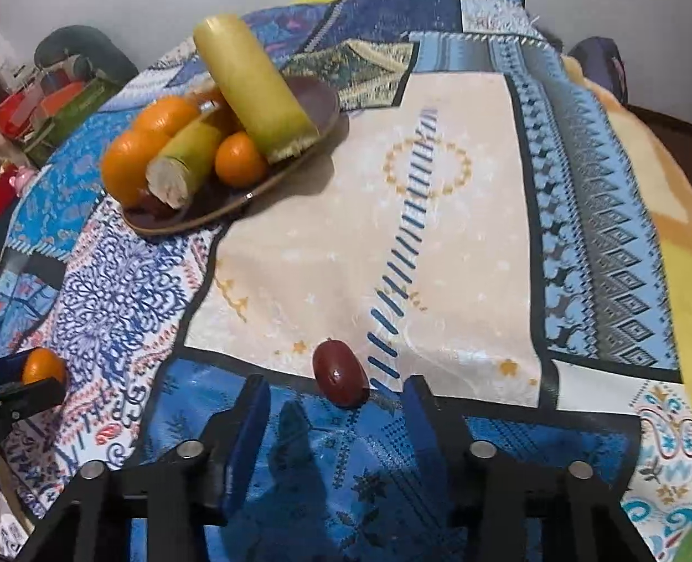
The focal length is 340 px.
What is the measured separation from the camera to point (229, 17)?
0.159m

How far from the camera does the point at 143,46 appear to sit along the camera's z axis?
107.7cm

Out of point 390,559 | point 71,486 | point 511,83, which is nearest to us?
point 71,486

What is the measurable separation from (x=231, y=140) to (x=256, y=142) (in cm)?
2.5

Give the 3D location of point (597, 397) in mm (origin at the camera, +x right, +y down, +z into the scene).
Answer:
(91, 40, 94)

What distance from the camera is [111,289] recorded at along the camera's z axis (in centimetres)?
19.6

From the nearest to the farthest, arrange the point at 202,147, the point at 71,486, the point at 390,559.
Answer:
the point at 71,486, the point at 390,559, the point at 202,147

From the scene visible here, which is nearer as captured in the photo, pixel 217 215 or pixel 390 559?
pixel 390 559

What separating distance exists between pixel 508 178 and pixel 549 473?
166 mm

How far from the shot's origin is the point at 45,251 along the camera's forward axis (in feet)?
0.828

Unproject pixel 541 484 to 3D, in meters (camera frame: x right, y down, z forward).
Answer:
(0.048, 0.048, 0.061)

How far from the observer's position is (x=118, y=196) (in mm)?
212

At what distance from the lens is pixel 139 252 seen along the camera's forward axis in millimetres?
208

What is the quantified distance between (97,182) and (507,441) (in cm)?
42.1

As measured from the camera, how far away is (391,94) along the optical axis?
261 millimetres

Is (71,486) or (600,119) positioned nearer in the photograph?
(71,486)

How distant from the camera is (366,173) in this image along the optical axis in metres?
0.204

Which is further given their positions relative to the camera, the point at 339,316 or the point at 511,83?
the point at 511,83

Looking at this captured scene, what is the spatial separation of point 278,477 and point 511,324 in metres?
0.116

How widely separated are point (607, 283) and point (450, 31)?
37.7cm

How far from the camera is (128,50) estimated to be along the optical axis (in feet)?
3.537

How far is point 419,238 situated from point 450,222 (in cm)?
2.0

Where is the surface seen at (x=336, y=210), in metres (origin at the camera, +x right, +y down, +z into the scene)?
(-0.005, -0.040, 0.193)
